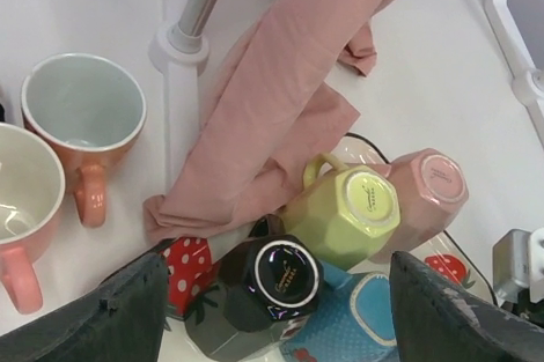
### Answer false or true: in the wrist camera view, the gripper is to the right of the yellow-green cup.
false

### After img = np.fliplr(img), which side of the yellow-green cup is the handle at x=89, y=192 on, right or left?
right

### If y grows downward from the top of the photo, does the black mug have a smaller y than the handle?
no

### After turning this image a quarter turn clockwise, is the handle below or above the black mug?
above

